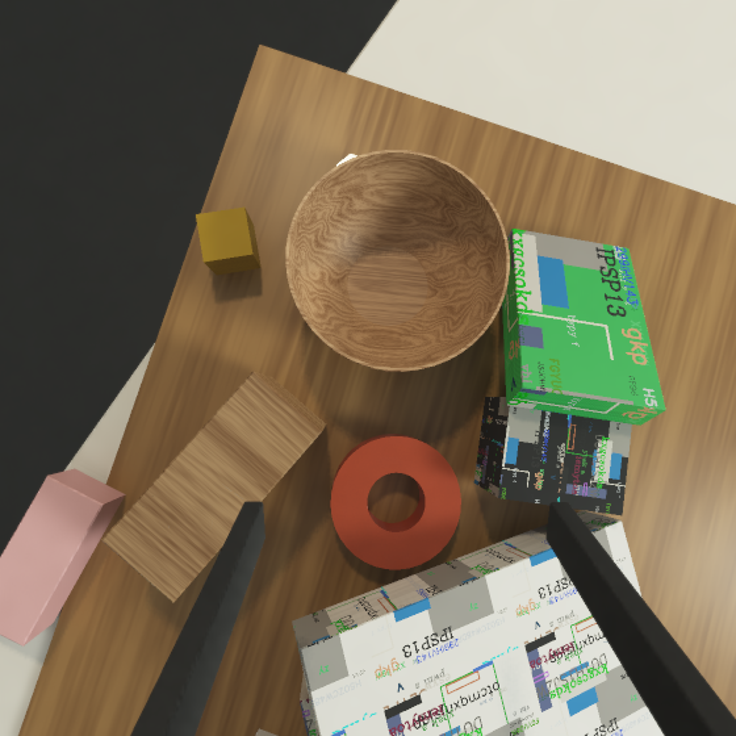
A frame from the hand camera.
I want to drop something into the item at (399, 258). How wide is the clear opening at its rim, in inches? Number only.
4.2
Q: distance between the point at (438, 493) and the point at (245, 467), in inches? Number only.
4.2
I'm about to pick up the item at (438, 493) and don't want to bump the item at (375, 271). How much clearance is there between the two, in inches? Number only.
1.6
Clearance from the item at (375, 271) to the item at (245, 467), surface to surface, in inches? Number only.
1.2
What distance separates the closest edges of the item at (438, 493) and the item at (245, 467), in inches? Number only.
0.8
